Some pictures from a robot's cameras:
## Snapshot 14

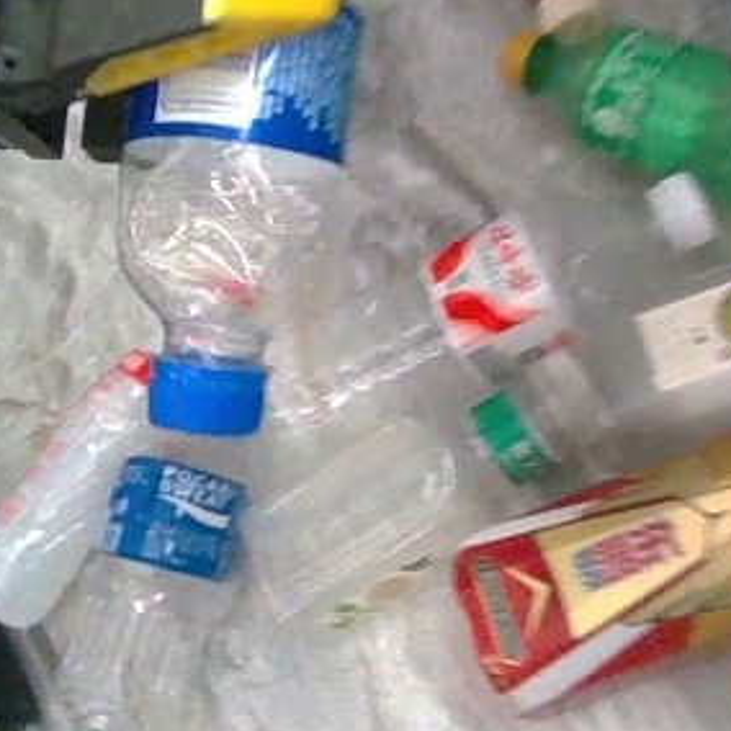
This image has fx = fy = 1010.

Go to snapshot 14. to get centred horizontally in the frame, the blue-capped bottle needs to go right.
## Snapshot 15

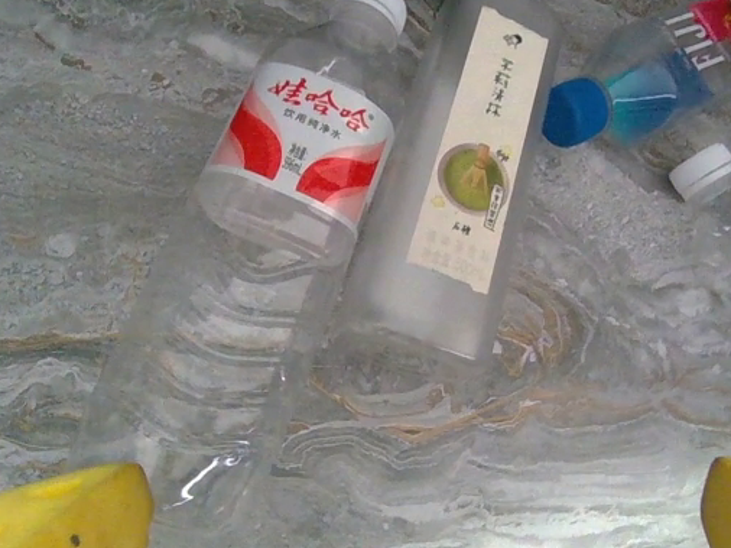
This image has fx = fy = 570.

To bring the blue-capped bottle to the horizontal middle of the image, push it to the left.
